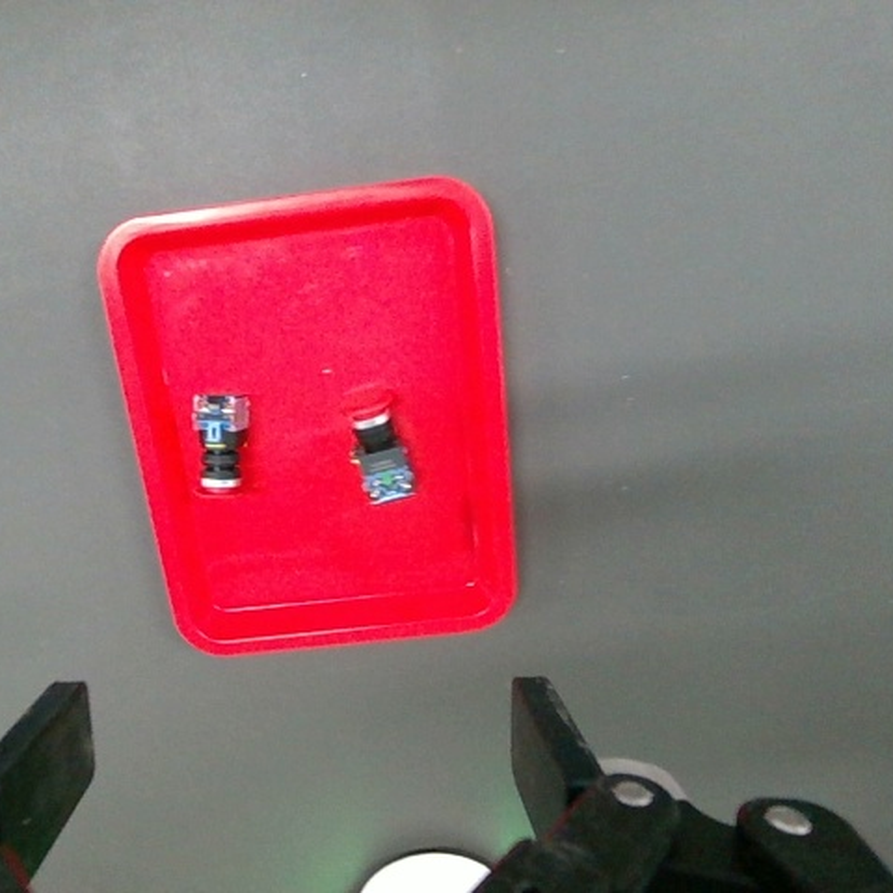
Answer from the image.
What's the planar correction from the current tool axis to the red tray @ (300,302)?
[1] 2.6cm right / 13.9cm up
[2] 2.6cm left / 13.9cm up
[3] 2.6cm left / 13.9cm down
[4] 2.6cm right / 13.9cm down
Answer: 2
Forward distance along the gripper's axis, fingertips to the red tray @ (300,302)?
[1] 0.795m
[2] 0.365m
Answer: 2
